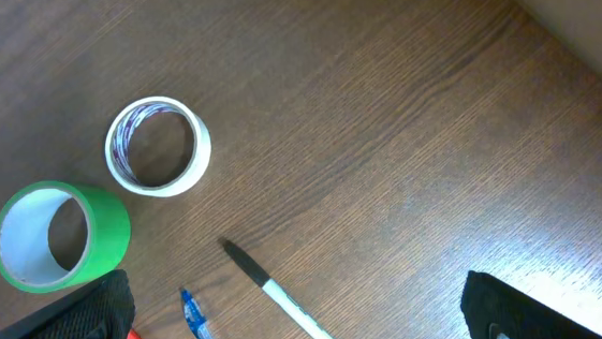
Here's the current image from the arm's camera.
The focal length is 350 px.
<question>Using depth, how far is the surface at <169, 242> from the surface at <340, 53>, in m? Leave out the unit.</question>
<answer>0.240</answer>
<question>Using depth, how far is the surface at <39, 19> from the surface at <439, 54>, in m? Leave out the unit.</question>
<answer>0.417</answer>
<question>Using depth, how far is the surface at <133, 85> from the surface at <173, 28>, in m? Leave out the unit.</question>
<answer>0.071</answer>
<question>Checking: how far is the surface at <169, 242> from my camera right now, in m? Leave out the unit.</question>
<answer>0.320</answer>
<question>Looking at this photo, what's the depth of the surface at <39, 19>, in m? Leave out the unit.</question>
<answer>0.366</answer>
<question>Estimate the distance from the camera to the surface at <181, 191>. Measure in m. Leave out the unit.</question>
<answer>0.322</answer>
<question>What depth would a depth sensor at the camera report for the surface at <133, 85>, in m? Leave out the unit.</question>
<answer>0.346</answer>
